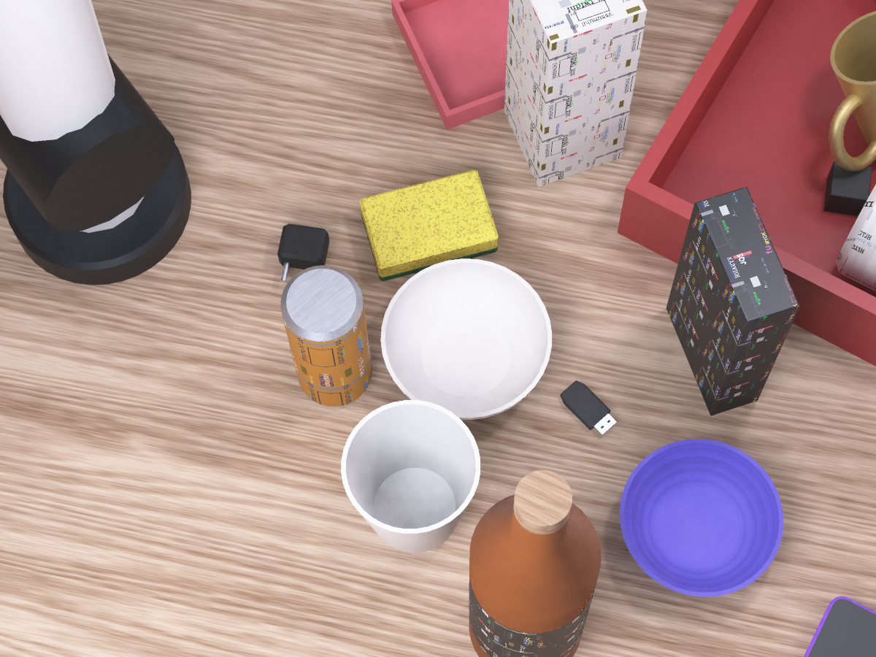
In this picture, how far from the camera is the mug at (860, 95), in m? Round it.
1.3 meters.
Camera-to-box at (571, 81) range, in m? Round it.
1.2 meters.
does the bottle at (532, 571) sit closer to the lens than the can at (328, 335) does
Yes.
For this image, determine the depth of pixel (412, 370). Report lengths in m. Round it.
1.3 meters.
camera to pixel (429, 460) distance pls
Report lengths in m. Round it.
1.2 meters.
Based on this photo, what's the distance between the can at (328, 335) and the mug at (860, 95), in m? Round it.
0.4 meters.
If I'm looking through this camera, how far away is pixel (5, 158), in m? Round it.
1.2 meters.
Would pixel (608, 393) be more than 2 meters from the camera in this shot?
No.
